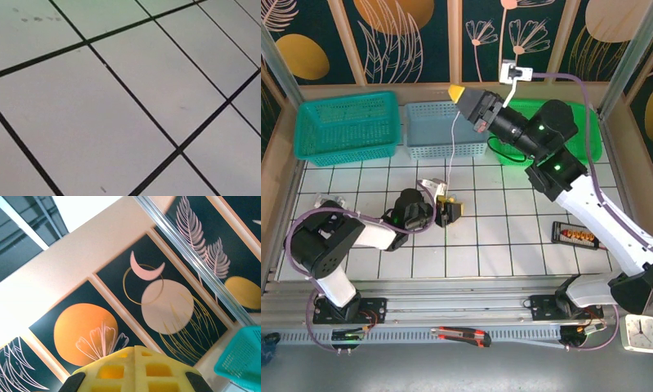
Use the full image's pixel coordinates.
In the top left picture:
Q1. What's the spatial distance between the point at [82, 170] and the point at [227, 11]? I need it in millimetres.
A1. 331 mm

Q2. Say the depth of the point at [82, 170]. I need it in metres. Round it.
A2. 0.20 m

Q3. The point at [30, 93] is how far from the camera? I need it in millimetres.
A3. 214 mm

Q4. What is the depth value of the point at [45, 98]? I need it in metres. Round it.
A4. 0.22 m

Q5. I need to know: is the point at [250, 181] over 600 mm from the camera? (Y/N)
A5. N

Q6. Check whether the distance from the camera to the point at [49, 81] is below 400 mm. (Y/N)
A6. Y

